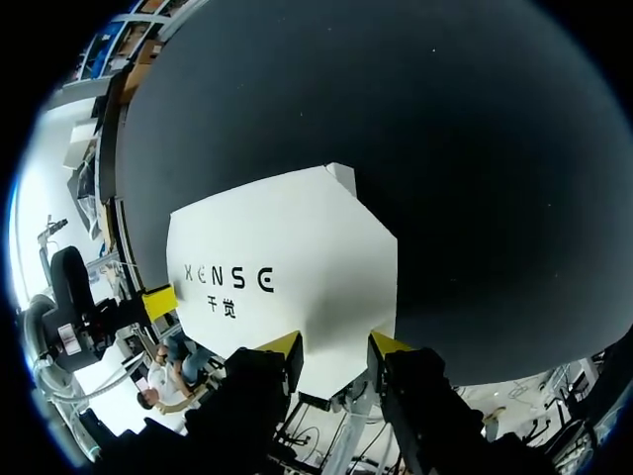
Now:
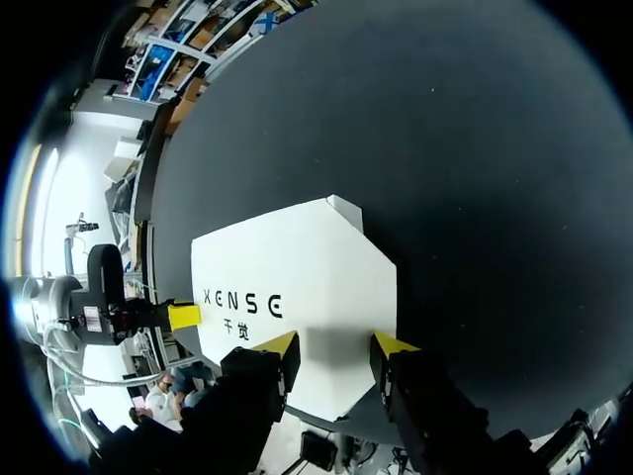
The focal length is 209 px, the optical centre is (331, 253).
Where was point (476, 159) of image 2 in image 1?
[475, 133]
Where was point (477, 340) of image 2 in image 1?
[464, 299]
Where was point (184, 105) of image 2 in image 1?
[138, 69]
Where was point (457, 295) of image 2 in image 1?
[448, 258]
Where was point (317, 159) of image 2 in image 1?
[303, 117]
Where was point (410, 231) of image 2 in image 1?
[407, 197]
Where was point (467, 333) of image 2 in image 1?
[456, 292]
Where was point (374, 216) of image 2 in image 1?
[369, 180]
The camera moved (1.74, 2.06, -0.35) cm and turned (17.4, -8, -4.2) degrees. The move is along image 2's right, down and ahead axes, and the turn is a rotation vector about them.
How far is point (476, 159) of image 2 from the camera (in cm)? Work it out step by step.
In image 1: (475, 133)
Lens distortion: too large to triangulate
Depth ~ 10.3 cm
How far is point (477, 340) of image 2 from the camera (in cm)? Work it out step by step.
In image 1: (464, 299)
Lens distortion: too large to triangulate
Depth ~ 10.2 cm
